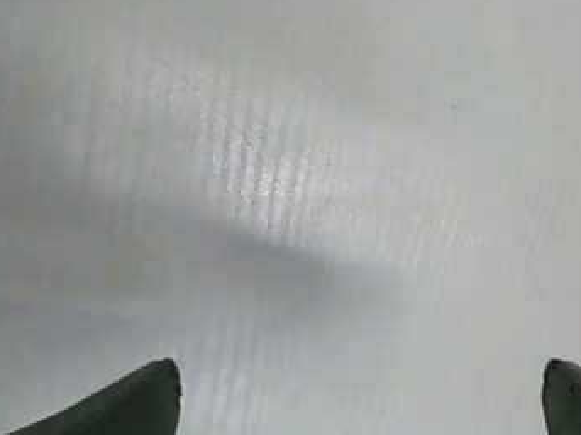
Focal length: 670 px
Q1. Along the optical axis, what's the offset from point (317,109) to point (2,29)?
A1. -2.8 cm

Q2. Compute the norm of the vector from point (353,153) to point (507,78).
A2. 5.4 cm

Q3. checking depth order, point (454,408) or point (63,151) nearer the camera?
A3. point (63,151)

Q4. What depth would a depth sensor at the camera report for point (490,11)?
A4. 19.1 cm

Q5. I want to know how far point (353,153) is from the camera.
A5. 18.2 cm

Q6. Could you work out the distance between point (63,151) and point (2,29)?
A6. 2.6 cm

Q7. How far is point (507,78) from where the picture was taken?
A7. 19.7 cm

